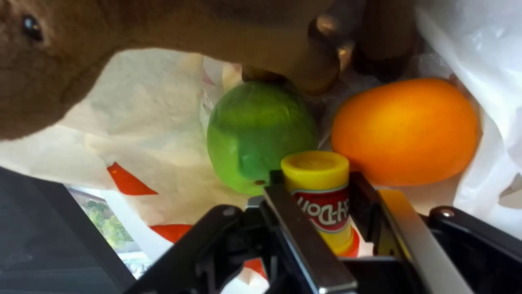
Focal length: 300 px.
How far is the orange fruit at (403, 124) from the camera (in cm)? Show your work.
True size ≈ 5.3 cm
Edges: (397, 81), (413, 185)
Size in pixels = √((413 - 397)² + (185 - 81)²) = 105 px
Depth = focal length × true size / size in pixels = 300 × 5.3 / 105 = 15.1 cm
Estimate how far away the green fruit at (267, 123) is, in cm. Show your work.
True size ≈ 6.8 cm
Edges: (214, 168), (299, 97)
Size in pixels = √((299 - 214)² + (168 - 97)²) = 111 px
Depth = focal length × true size / size in pixels = 300 × 6.8 / 111 = 18.4 cm
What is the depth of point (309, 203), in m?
0.145
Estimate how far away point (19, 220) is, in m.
0.817
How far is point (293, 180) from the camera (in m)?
0.146
